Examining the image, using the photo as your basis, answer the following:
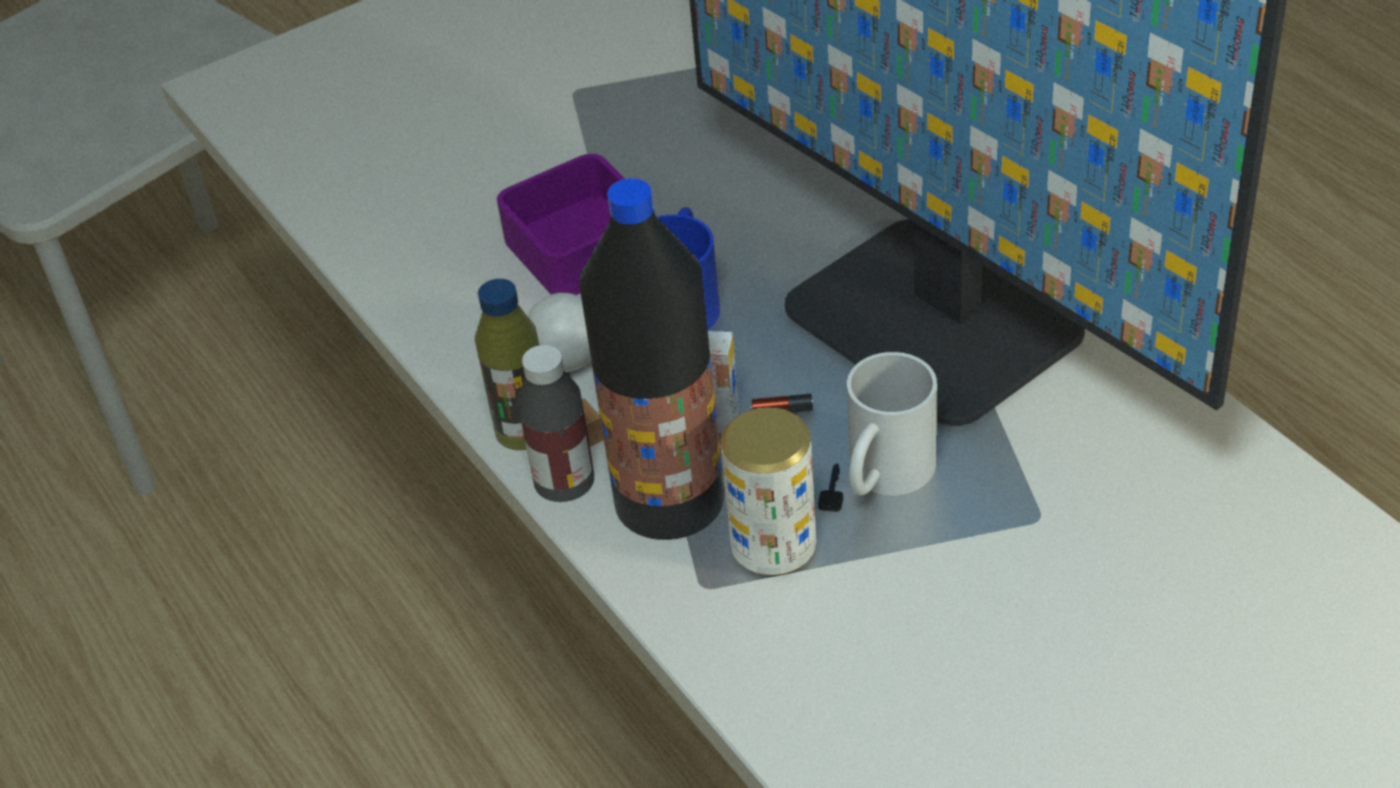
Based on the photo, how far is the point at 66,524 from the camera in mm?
2550

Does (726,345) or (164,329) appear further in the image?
(164,329)

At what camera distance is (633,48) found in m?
2.003

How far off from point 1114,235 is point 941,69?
0.608ft

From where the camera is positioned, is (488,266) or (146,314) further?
(146,314)

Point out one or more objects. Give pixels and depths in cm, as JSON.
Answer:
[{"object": "bottle", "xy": [503, 356], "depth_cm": 153.2}, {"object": "mug", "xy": [891, 437], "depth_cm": 149.5}]

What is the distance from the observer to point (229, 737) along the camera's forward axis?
7.500 ft

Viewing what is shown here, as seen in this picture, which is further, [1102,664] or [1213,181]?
[1102,664]

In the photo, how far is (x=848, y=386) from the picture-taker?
150.2 centimetres

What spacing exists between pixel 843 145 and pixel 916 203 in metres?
0.086

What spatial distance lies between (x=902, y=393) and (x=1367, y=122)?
5.474 ft

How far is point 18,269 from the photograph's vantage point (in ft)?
9.620

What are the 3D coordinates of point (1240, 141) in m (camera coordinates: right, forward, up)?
(0.352, 1.276, 0.164)

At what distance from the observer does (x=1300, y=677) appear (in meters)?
1.388

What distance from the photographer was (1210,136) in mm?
1296

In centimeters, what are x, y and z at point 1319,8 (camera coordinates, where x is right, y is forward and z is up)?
(99.6, 315.1, 62.0)

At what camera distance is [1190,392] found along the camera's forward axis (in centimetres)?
145.1

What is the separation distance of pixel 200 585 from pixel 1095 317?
1.371m
